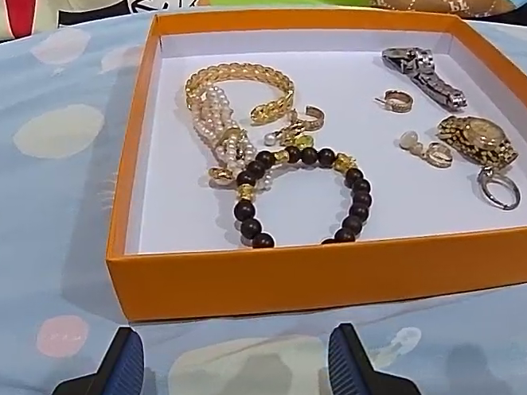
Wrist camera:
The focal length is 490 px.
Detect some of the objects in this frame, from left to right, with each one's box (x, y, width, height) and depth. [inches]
- gold bracelet: [185, 63, 110, 63]; 9.7 in
- pearl bracelet: [186, 83, 69, 101]; 8.4 in
- black bead bracelet: [233, 145, 139, 104]; 7.1 in
- gold ring: [375, 90, 38, 24]; 10.4 in
- silver hair clip: [382, 47, 85, 65]; 10.8 in
- gold earring: [398, 131, 55, 37]; 8.8 in

